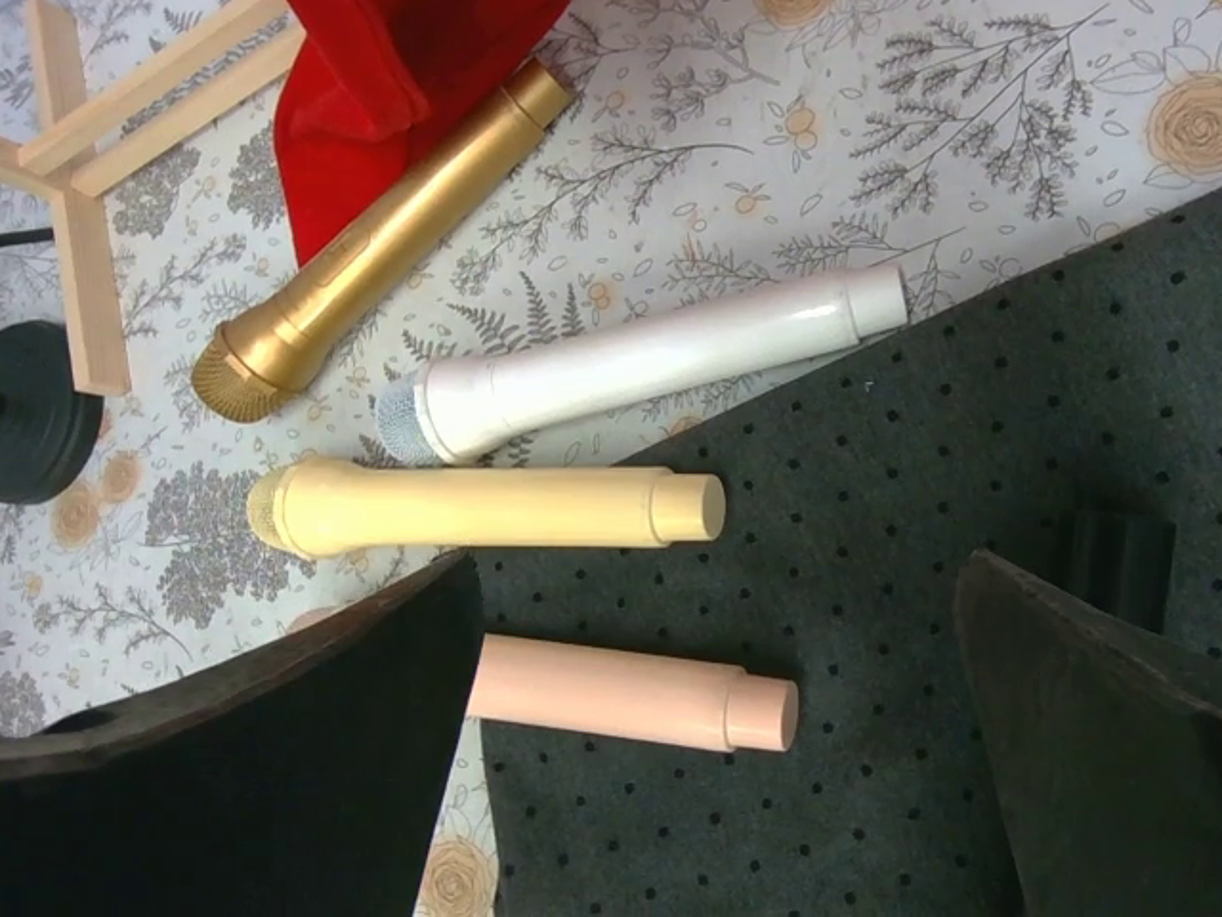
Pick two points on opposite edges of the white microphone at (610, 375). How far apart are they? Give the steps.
Physical span: about 22.7 cm
Edge pixels: (379, 428), (906, 309)
Span in the image = sqrt((906 - 379)^2 + (428 - 309)^2) = 540 px
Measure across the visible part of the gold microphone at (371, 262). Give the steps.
Physical span: about 23.0 cm
Edge pixels: (207, 404), (569, 93)
Span in the image = sqrt((569 - 207)^2 + (404 - 93)^2) = 477 px
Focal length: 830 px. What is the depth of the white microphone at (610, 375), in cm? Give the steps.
Depth = focal length * physical span / span in the image = 830 * 22.7 / 540 = 34.9 cm
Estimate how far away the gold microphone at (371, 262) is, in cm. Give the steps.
Depth = focal length * physical span / span in the image = 830 * 23.0 / 477 = 40.0 cm
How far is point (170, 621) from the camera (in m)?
0.447
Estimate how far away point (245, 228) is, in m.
0.463
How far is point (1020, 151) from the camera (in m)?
0.324
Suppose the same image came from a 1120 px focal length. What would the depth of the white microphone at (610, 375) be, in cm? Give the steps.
Depth = focal length * physical span / span in the image = 1120 * 22.7 / 540 = 47.1 cm
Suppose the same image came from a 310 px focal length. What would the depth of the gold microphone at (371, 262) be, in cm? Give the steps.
Depth = focal length * physical span / span in the image = 310 * 23.0 / 477 = 14.9 cm
